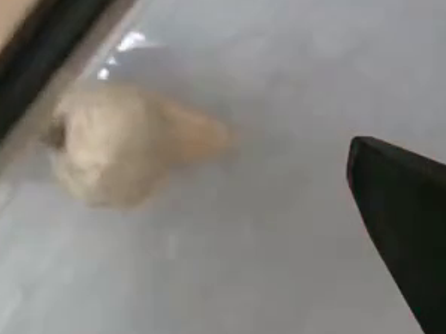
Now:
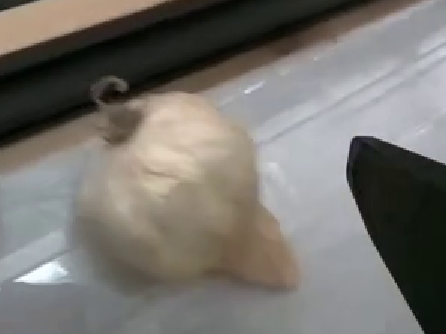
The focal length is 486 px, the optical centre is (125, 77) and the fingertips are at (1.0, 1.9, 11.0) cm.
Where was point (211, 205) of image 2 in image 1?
[130, 168]
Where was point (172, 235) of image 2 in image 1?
[115, 193]
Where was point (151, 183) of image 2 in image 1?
[86, 177]
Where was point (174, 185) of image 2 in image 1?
[99, 172]
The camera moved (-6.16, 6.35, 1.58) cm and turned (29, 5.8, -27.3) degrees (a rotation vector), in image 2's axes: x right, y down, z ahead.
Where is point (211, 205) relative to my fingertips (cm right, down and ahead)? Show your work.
Same point in image 1: (130, 168)
Lens distortion: small
Corrected for the turn = (130, 168) rotated by (-29, -5.8, 27.3) degrees = (-48, 445)
Disparity in x = -48 - 211 = -259 px
Pixels from centre = -48 - 125 = -173 px
Depth = (focal length × move right - pixels from centre × move ahead) / disparity = (486 × (-6.16) - (-173) × 1.58) / (-259) = (-2993.76 - (-273.34)) / (-259) = -2720.42 / (-259) = 10.5 cm
Right of the camera = (x - centre x) × depth / focal length = (211 - 125) × 10.5 / 486 = 1.9 cm
Down from the camera = (y - centre y) × depth / focal length = (205 - 77) × 10.5 / 486 = 2.8 cm
From the fingertips = (right, down, depth) - fingertips = (1.9, 2.8, 10.5) - (1.0, 1.9, 11.0) = (0.9, 0.9, -0.5) cm
Between the fingers? yes
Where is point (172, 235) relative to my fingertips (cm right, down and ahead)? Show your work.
Same point in image 1: (115, 193)
Lens distortion: small
Corrected for the turn = (115, 193) rotated by (-29, -5.8, 27.3) degrees = (-84, 473)
Disparity in x = -84 - 172 = -256 px
Pixels from centre = -84 - 125 = -209 px
Depth = (focal length × move right - pixels from centre × move ahead) / disparity = (486 × (-6.16) - (-209) × 1.58) / (-256) = (-2993.76 - (-330.22)) / (-256) = -2663.54 / (-256) = 10.4 cm
Right of the camera = (x - centre x) × depth / focal length = (172 - 125) × 10.4 / 486 = 1.0 cm
Down from the camera = (y - centre y) × depth / focal length = (235 - 77) × 10.4 / 486 = 3.4 cm
From the fingertips = (right, down, depth) - fingertips = (1.0, 3.4, 10.4) - (1.0, 1.9, 11.0) = (0.0, 1.5, -0.6) cm
Between the fingers? maybe
